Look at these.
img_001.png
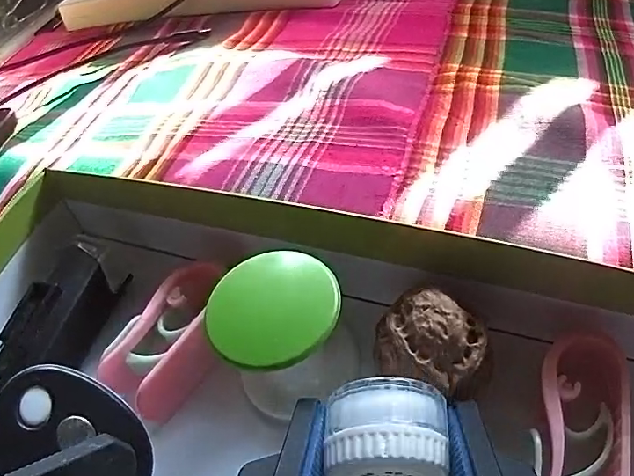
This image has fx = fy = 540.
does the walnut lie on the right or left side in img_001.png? right
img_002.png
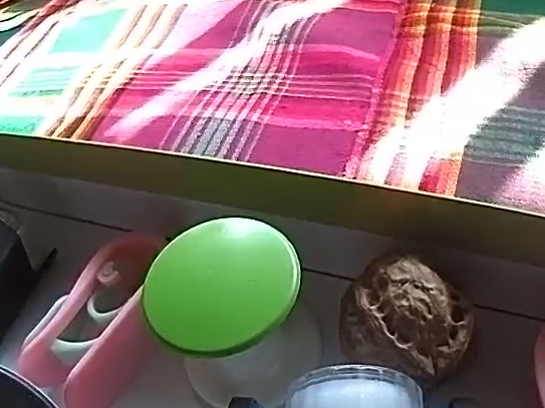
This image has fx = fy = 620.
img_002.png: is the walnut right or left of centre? right
